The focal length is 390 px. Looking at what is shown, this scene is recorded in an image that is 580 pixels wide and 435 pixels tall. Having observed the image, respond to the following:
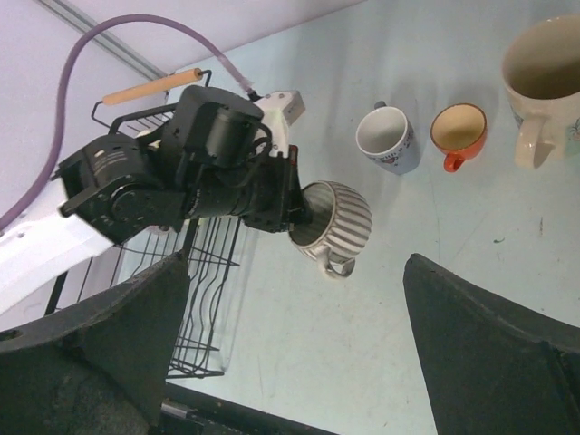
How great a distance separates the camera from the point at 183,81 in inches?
22.48

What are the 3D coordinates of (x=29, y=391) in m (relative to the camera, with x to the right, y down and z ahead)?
(-0.041, 0.028, 0.062)

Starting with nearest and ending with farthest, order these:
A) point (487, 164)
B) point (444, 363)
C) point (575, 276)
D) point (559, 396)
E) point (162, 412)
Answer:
point (559, 396), point (444, 363), point (575, 276), point (487, 164), point (162, 412)

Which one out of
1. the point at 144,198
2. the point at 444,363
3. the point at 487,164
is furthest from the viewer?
the point at 487,164

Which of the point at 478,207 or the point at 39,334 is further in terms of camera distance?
the point at 478,207

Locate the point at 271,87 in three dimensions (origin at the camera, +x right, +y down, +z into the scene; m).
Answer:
(-0.036, -0.256, 0.770)

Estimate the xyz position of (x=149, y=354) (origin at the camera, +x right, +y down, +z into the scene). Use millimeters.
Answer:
(-40, 39, 111)

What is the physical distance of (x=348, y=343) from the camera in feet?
1.694

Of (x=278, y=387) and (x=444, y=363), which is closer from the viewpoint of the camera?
(x=444, y=363)

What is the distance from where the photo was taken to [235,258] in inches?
26.73

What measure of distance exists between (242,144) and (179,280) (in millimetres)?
220

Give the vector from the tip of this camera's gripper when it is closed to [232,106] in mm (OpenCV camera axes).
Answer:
(-50, -109, 175)

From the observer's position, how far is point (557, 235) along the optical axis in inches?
16.50

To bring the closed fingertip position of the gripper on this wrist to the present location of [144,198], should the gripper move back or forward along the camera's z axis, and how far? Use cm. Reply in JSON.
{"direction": "forward", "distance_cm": 16.0}

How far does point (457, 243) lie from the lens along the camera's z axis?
18.80 inches

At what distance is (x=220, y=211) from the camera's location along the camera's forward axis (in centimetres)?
37.8

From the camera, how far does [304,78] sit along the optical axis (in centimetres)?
72.3

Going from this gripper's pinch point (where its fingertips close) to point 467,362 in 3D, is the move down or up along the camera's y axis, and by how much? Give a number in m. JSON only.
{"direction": "down", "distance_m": 0.019}

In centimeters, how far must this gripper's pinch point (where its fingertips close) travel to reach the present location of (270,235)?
50.1

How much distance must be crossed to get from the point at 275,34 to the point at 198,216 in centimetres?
59.5

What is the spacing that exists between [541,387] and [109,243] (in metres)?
0.319

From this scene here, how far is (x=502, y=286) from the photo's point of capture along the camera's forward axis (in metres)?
0.434

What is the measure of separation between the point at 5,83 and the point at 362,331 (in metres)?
0.799

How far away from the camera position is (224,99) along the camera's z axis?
326 millimetres

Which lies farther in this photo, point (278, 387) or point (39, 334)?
point (278, 387)

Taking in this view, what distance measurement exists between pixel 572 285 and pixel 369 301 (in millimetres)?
228

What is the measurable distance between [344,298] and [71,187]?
362mm
